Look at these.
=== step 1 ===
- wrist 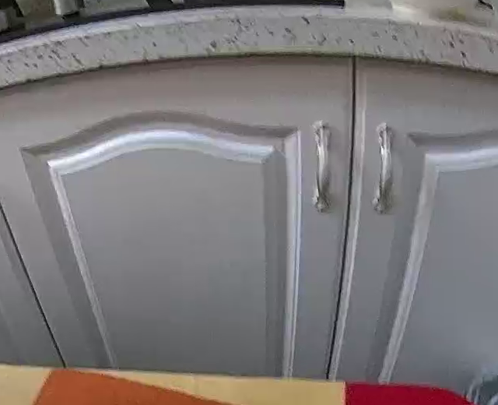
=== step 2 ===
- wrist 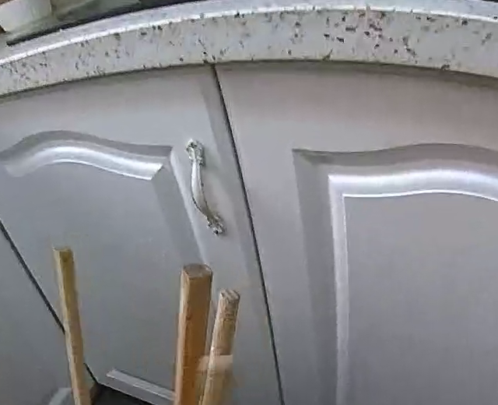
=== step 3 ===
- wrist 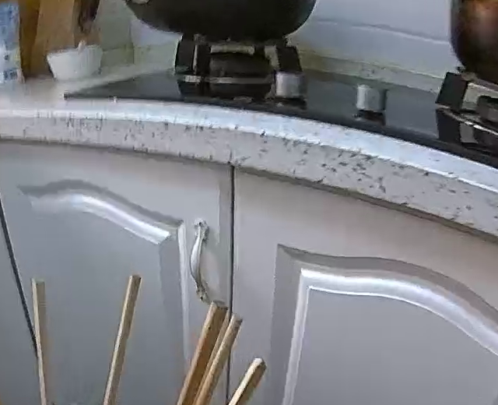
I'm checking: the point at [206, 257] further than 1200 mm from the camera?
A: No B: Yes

A

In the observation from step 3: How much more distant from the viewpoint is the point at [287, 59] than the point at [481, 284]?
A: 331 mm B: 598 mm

A

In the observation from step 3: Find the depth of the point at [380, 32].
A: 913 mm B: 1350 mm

A

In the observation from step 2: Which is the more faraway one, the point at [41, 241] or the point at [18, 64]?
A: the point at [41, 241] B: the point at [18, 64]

A

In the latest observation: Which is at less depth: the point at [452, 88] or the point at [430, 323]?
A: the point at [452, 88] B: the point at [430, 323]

B

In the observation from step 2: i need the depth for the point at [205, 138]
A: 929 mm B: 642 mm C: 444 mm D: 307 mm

C

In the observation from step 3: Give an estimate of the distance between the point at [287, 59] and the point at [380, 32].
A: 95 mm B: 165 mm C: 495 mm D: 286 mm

D

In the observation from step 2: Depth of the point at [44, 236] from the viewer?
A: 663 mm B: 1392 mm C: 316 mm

A

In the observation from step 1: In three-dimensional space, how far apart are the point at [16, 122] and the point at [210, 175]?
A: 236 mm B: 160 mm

A

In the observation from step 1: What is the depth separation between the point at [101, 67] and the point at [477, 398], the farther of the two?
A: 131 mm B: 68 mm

A

